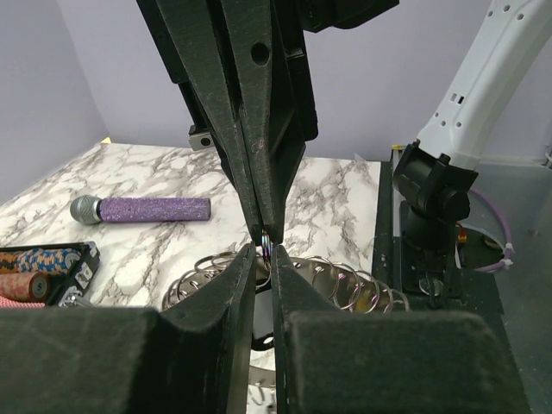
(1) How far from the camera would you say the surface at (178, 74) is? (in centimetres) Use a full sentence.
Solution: The estimated depth of the surface at (178, 74) from the camera is 17.1 cm.
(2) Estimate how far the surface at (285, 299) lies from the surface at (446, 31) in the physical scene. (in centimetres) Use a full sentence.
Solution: distance from the surface at (446, 31) to the surface at (285, 299) is roughly 67.0 cm
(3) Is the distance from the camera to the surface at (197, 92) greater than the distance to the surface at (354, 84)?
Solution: No
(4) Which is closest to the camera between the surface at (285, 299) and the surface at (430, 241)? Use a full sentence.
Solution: Between the surface at (285, 299) and the surface at (430, 241), the one that comes first in depth is the surface at (285, 299).
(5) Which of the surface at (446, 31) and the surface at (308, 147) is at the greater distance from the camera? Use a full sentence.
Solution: Comparing the surface at (308, 147) and the surface at (446, 31), the more distant object is the surface at (308, 147).
